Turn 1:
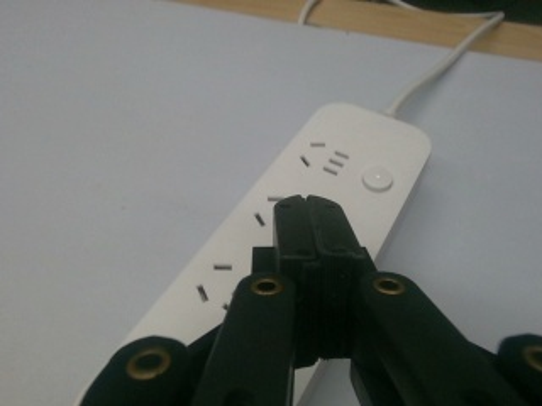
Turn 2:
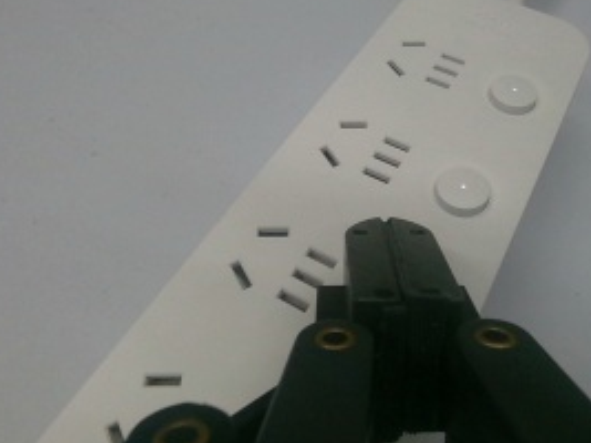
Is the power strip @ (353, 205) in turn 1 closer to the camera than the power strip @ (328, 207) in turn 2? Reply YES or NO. NO.
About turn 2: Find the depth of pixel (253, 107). 19.0 cm.
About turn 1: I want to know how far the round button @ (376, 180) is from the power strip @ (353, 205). 1.9 cm.
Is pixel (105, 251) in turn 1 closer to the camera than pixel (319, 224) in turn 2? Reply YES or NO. NO.
